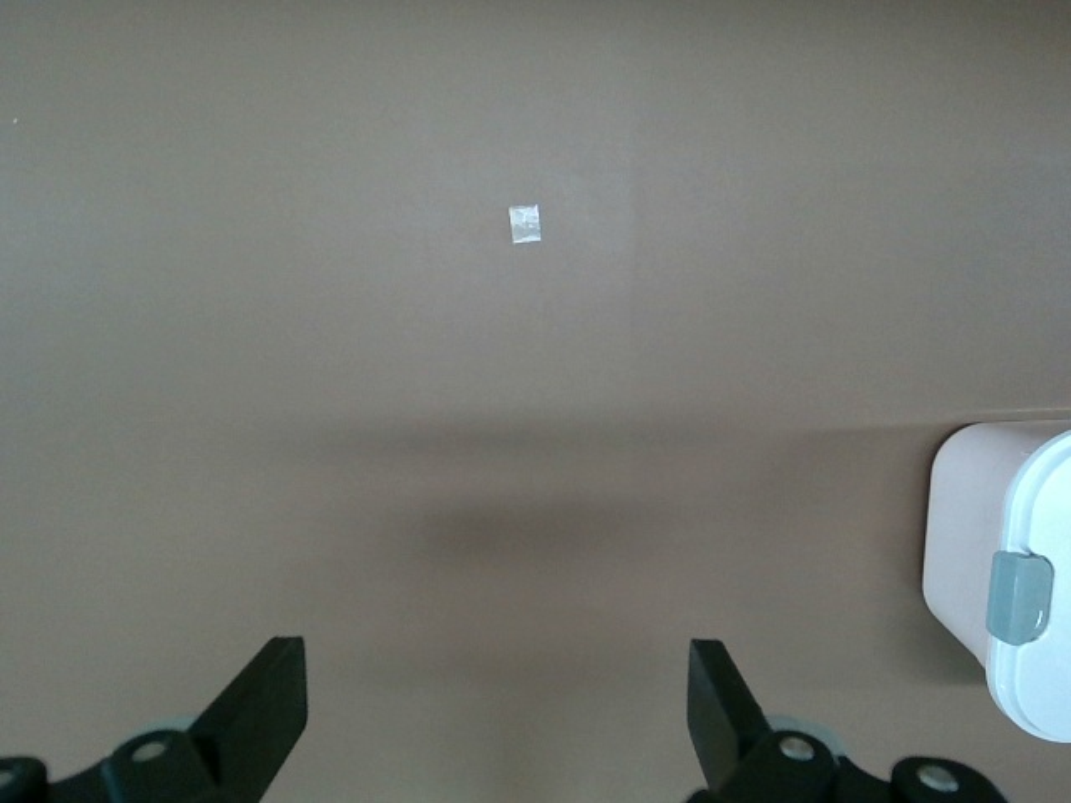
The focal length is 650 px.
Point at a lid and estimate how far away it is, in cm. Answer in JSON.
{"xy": [1028, 668], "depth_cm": 46.0}
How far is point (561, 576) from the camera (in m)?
0.601
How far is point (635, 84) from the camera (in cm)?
53.0
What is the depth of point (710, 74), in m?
0.529
